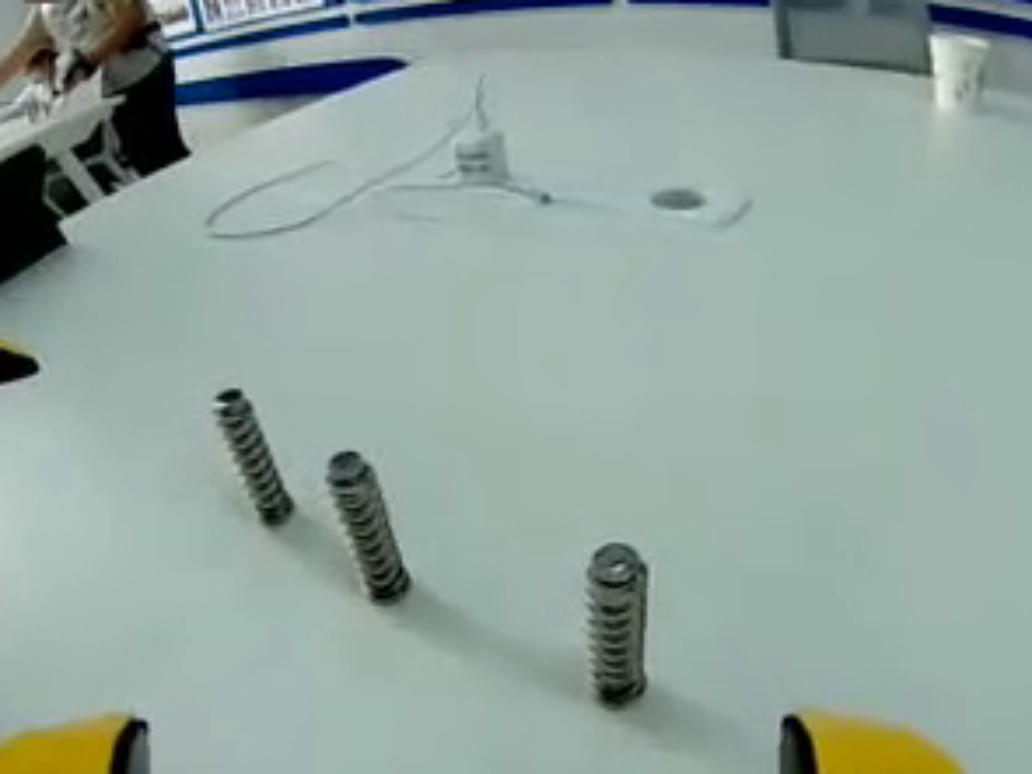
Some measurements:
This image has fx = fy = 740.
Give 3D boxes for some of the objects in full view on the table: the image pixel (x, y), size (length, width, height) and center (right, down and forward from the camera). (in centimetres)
metal spring: [617, 576]; [1.5, 0.9, 5.6]; [2.8, 6.7, 18.8] cm
metal spring: [355, 492]; [1.4, 0.9, 5.6]; [-4.6, 4.9, 23.1] cm

